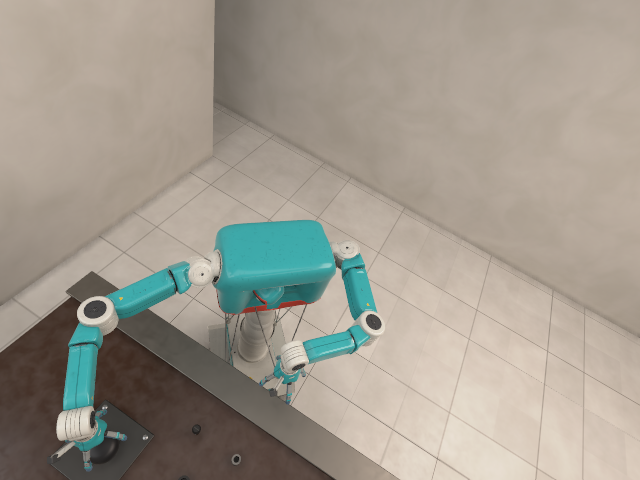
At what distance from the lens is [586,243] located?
2.870m

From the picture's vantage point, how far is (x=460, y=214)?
3.248m

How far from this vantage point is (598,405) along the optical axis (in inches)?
104.46

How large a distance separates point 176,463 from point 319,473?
0.468 m

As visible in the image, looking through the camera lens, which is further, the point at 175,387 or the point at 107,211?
the point at 107,211

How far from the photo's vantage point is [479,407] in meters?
2.428

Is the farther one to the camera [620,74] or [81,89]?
[620,74]

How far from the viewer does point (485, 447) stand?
2275mm

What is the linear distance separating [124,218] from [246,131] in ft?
4.919

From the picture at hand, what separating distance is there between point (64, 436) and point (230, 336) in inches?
47.72

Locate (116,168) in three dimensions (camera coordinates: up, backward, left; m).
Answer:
(0.460, -2.350, 1.308)

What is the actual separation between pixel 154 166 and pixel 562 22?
2.773m

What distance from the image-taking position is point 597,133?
2.383m

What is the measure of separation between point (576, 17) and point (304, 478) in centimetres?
270.3

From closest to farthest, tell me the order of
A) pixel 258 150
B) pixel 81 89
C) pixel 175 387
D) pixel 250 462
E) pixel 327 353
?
1. pixel 327 353
2. pixel 250 462
3. pixel 175 387
4. pixel 81 89
5. pixel 258 150

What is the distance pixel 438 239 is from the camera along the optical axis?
332.8 cm

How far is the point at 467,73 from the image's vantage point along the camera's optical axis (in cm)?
252.6

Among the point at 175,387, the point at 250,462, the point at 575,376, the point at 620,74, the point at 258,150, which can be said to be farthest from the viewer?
the point at 258,150

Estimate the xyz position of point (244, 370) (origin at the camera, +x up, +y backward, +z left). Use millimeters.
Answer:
(-708, -1984, 410)

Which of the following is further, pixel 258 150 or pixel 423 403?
pixel 258 150

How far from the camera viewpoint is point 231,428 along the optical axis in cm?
125.8

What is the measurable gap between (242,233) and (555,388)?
264.7 cm

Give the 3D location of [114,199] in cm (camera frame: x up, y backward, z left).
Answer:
(27.5, -248.3, 139.6)
